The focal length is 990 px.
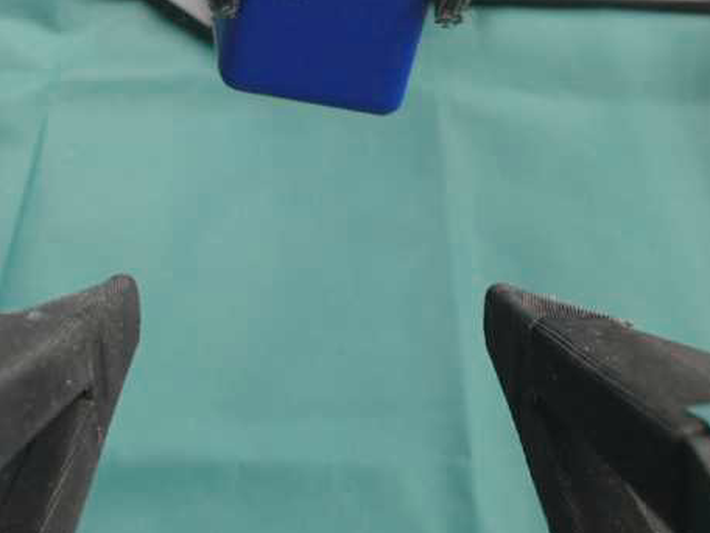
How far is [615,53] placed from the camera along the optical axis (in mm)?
661

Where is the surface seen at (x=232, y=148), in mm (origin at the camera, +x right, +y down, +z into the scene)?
(-72, -70, 584)

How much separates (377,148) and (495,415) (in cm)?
18.6

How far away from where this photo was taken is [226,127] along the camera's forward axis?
0.594m

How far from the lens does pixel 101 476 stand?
1.479 feet

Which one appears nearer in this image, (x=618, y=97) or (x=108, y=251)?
(x=108, y=251)

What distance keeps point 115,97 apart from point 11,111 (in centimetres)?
6.3

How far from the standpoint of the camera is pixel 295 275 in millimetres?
531

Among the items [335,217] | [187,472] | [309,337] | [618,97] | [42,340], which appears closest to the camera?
[42,340]

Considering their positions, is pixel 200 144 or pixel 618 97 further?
pixel 618 97

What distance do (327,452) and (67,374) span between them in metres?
0.352

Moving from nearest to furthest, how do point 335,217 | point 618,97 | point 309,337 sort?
1. point 309,337
2. point 335,217
3. point 618,97

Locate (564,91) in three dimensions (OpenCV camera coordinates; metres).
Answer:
(0.133, -0.111, 0.637)

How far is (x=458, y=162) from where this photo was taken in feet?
1.937

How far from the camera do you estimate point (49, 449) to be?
0.440 ft

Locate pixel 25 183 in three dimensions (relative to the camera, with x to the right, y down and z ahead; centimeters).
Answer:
(-18.7, -4.7, 55.5)

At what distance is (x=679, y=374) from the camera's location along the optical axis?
4.51 inches

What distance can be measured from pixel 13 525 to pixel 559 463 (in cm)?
7.4

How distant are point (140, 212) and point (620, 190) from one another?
0.277 meters

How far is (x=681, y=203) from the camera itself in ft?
1.916

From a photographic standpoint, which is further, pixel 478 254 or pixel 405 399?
pixel 478 254

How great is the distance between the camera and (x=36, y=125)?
583mm

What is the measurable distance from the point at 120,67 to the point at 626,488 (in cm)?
54.1
